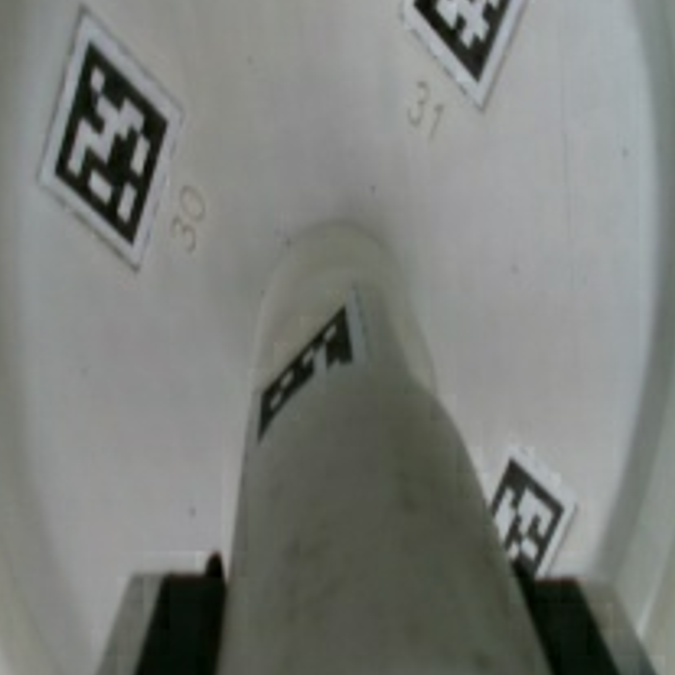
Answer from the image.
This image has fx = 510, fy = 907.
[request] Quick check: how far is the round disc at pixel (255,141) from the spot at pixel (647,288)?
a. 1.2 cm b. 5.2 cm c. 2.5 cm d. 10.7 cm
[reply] d
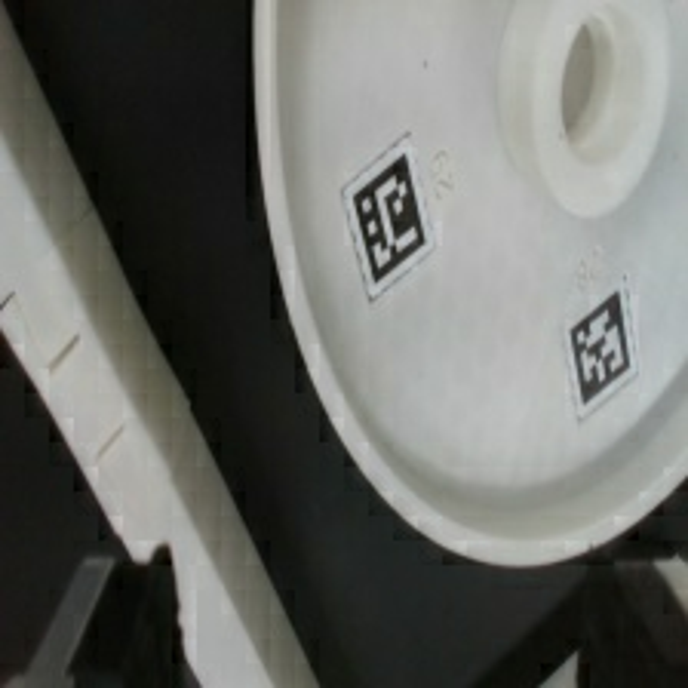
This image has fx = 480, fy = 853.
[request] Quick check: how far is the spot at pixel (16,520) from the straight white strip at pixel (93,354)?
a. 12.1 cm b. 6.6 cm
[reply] b
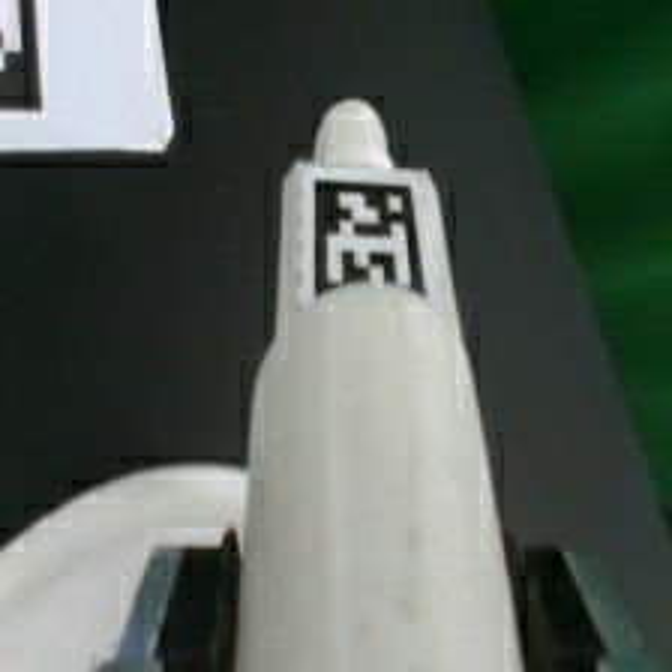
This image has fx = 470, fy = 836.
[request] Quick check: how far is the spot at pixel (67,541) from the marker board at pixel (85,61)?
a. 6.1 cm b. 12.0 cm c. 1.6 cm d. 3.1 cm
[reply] b
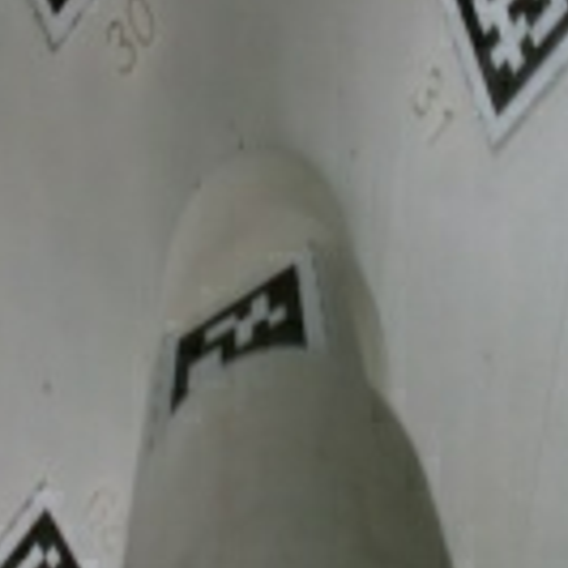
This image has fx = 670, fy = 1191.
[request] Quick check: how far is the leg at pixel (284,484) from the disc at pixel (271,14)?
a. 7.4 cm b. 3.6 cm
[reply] a
